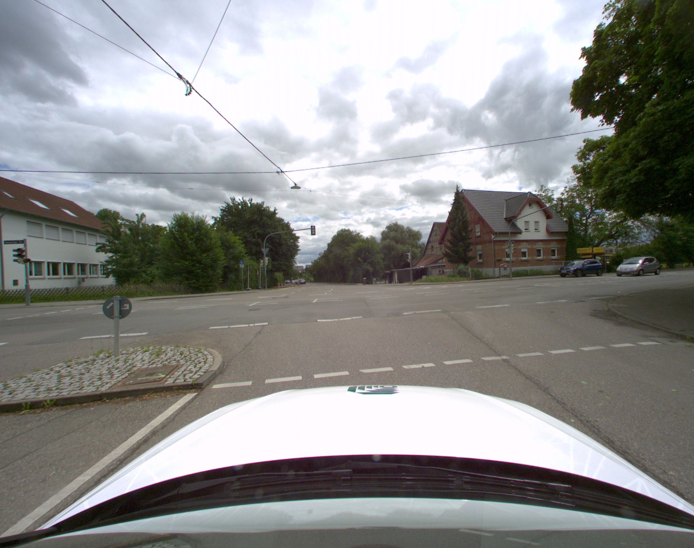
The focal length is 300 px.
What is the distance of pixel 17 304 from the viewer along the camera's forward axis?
19946mm

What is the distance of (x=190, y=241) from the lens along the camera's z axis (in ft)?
89.3

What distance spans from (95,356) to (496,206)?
36.3 m

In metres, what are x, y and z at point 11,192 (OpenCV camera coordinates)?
(-29.48, -7.13, 29.06)

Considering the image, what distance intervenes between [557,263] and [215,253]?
119 feet

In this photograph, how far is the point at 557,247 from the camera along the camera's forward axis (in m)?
33.1

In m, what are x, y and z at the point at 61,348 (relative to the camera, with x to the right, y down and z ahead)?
(-6.48, 1.67, 7.47)

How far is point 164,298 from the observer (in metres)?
20.6

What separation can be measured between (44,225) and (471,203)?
41.5 metres

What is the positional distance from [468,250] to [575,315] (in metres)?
24.9

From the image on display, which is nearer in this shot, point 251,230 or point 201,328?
point 201,328

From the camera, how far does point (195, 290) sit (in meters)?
27.5

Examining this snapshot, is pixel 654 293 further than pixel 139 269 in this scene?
No

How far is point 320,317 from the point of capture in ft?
33.0

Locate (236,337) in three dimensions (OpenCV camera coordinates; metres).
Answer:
(-2.60, 1.50, 7.50)

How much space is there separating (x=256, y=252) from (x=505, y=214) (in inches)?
1467

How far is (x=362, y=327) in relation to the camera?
25.8 feet

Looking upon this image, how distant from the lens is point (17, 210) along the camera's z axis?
25.9m

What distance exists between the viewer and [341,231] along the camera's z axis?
7080 cm

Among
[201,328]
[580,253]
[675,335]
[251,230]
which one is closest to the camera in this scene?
[675,335]

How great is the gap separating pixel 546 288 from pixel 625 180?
375 inches

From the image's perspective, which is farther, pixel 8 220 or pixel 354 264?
pixel 354 264

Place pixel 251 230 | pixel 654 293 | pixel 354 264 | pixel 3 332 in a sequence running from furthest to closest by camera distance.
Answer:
pixel 354 264 > pixel 251 230 > pixel 654 293 > pixel 3 332
